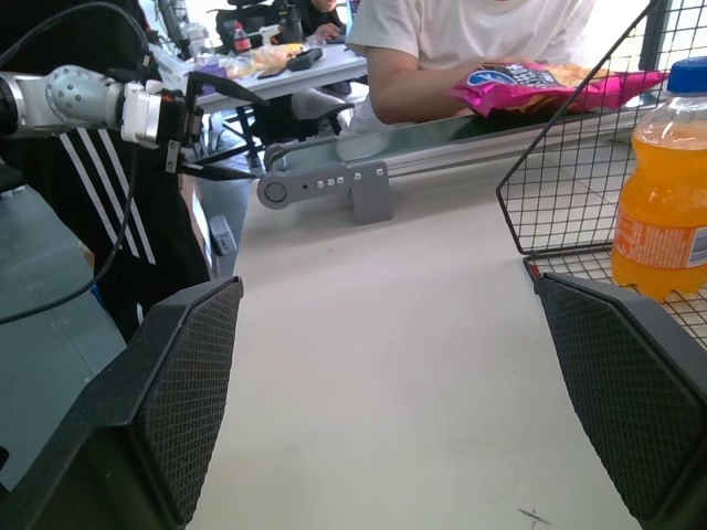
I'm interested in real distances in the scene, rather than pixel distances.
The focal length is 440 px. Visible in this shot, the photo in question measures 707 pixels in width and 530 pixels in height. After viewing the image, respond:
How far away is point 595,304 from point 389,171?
1.328 ft

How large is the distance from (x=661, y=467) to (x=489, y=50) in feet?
2.838

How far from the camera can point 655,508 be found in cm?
6.5

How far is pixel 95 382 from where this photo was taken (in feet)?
0.199

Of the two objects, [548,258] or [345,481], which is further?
[548,258]

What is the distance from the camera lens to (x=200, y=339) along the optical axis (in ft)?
0.244

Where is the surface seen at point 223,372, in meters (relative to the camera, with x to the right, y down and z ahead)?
(-0.024, 0.021, 0.085)

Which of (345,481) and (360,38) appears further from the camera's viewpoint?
(360,38)

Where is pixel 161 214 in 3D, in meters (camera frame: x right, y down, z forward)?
(-0.362, -0.095, 0.840)

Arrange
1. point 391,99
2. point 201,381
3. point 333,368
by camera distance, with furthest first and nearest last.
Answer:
point 391,99 → point 333,368 → point 201,381

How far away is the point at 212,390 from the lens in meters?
0.078

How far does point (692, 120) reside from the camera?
0.255 m

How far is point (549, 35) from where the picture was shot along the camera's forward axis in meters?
0.800

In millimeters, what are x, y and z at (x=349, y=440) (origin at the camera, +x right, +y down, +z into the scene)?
(0, 107, 265)

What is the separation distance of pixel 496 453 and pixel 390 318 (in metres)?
0.135

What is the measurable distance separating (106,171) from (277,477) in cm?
72.4

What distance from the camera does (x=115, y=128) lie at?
0.449 metres

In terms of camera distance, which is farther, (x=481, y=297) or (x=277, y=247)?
(x=277, y=247)

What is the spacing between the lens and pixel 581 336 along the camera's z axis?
8.3 centimetres

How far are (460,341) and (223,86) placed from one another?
1.198 feet

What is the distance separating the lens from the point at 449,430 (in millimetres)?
259

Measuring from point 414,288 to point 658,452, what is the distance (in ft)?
1.035

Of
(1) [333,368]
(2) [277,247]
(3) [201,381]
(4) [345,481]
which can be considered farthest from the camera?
(2) [277,247]
